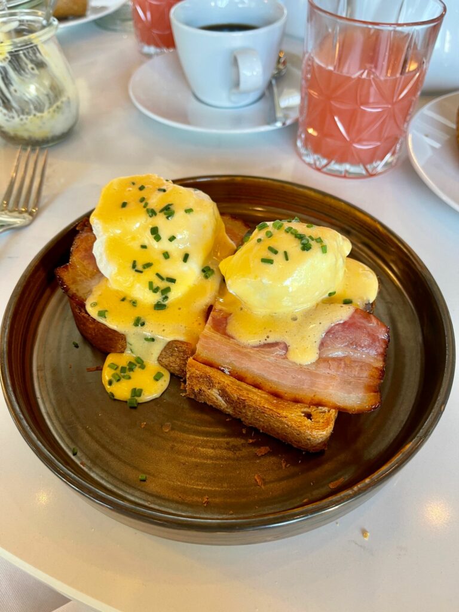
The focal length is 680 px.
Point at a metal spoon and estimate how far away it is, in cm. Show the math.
Pixel: (275, 94)
Edge pixels: (278, 126), (281, 49)
Apparent size = sqrt((281 - 278)^2 + (126 - 49)^2) = 77 px
Real size ≈ 6.4 cm
Depth = focal length * real size / apparent size = 680 * 6.4 / 77 = 56.5 cm
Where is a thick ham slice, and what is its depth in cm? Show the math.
Pixel: (316, 379)
Edge pixels: (195, 355), (382, 370)
Apparent size = sqrt((382 - 195)^2 + (370 - 355)^2) = 188 px
Real size ≈ 9.7 cm
Depth = focal length * real size / apparent size = 680 * 9.7 / 188 = 35.1 cm
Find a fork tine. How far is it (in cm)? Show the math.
Pixel: (40, 185)
Edge pixels: (33, 216), (47, 149)
Apparent size = sqrt((47 - 33)^2 + (216 - 149)^2) = 68 px
Real size ≈ 4.7 cm
Depth = focal length * real size / apparent size = 680 * 4.7 / 68 = 47.0 cm
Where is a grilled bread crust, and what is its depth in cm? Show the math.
Pixel: (260, 408)
Edge pixels: (187, 376), (329, 437)
Apparent size = sqrt((329 - 187)^2 + (437 - 376)^2) = 155 px
Real size ≈ 7.8 cm
Depth = focal length * real size / apparent size = 680 * 7.8 / 155 = 34.2 cm
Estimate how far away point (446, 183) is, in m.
0.453
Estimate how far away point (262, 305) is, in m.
0.347
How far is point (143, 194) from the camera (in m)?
0.378
